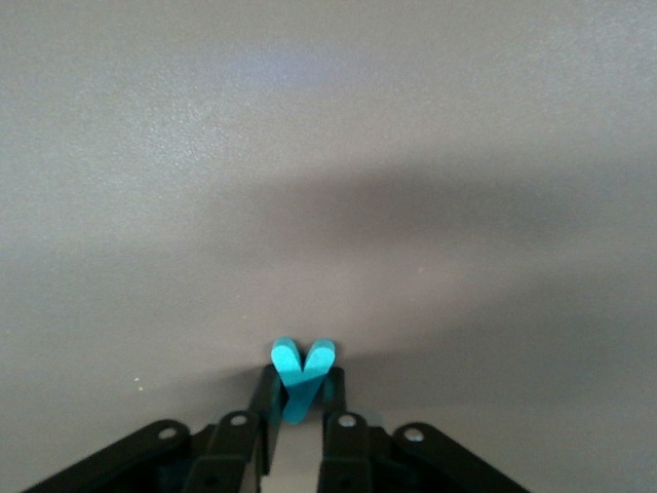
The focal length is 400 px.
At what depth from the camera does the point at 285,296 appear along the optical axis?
0.151 m

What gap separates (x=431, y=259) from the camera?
0.147 metres

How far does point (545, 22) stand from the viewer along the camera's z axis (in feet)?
0.430

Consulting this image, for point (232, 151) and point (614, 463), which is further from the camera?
point (614, 463)

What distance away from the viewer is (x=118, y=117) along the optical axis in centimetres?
14.0

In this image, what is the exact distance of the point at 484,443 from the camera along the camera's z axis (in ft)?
0.527

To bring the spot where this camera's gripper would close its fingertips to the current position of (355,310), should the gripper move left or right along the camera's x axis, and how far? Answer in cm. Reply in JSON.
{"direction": "right", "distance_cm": 2.0}

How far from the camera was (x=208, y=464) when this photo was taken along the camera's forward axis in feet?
0.305

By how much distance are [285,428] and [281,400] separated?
0.016 m

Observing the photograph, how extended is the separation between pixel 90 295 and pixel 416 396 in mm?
133

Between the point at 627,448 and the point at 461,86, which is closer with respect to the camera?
the point at 461,86

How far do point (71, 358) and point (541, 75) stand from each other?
0.672ft

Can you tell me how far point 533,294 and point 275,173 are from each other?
0.106 meters

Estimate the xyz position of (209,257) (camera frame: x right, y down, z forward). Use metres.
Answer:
(-0.045, 0.003, 0.148)

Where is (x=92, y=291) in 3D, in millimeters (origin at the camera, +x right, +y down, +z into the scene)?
(-92, 17, 152)

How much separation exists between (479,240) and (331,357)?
2.74 inches

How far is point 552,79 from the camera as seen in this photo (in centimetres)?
13.4

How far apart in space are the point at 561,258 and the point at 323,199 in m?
0.090

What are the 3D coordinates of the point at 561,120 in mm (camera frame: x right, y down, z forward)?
(80, -44, 137)

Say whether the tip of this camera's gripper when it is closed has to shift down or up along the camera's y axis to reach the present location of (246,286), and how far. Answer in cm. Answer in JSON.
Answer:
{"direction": "up", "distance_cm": 4.5}

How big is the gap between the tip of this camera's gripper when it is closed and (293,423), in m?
0.013

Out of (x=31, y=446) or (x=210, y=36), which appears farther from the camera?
(x=31, y=446)

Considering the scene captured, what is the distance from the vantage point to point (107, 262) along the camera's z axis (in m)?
0.150

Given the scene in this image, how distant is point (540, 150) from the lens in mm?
139

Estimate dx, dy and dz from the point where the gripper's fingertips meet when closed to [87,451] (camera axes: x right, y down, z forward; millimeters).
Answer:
(-91, 26, 1)
